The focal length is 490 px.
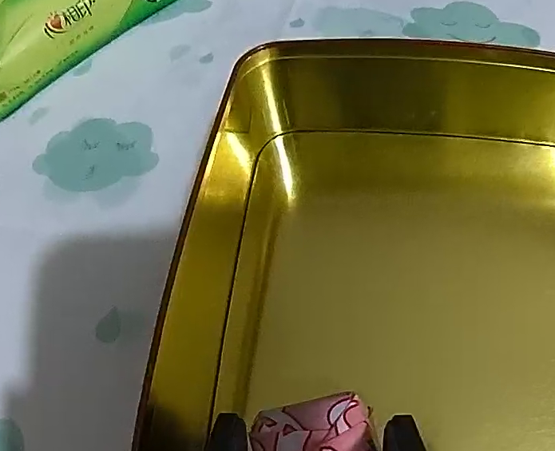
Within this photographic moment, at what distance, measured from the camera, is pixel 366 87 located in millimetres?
167

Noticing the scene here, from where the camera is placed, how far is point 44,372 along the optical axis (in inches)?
6.55

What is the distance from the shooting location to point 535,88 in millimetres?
152

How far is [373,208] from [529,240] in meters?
0.06

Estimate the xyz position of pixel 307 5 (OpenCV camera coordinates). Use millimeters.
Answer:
(15, -121, 251)

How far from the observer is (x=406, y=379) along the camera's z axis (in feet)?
0.47

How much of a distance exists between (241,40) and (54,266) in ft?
0.47

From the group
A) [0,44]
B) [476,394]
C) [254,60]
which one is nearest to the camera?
[476,394]

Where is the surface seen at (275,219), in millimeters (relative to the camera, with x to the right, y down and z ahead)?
(-1, -2, 179)

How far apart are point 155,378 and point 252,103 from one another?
98mm

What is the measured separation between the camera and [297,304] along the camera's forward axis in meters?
0.16

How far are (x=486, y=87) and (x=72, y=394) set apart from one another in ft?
0.60

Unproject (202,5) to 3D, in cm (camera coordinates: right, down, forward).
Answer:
(-4.5, -13.1, 26.9)

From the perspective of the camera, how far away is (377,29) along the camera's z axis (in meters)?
0.23

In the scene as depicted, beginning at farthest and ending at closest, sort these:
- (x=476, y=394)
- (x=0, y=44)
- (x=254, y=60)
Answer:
(x=0, y=44), (x=254, y=60), (x=476, y=394)

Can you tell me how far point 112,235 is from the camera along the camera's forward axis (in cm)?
19.2

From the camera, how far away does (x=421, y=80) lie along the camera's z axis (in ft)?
0.53

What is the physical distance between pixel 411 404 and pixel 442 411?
1.0 centimetres

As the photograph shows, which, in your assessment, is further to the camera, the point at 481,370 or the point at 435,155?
the point at 435,155

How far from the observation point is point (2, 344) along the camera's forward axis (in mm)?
176

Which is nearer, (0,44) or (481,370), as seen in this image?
(481,370)

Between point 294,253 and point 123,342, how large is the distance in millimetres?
69

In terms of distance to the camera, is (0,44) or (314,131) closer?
(314,131)
